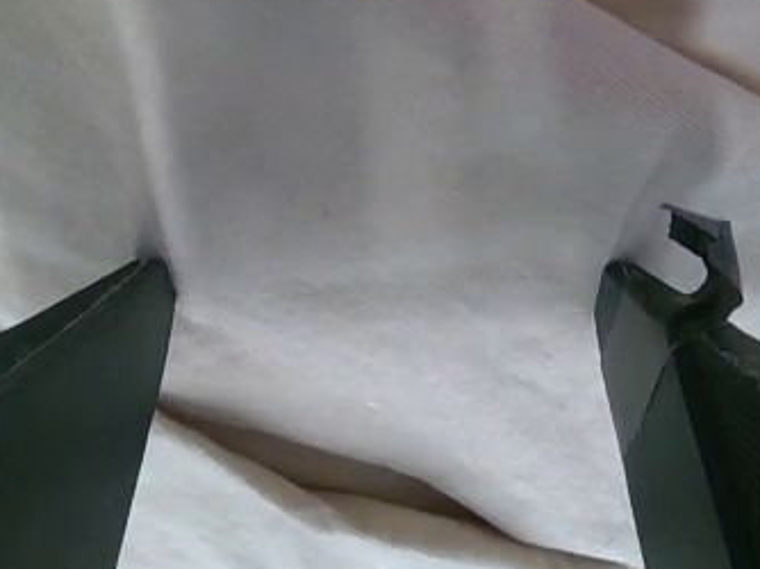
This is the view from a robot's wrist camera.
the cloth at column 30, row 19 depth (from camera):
12.0 cm.
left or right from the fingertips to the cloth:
Left.
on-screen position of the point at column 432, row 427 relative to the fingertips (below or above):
Below.
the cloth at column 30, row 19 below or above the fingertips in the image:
Above.
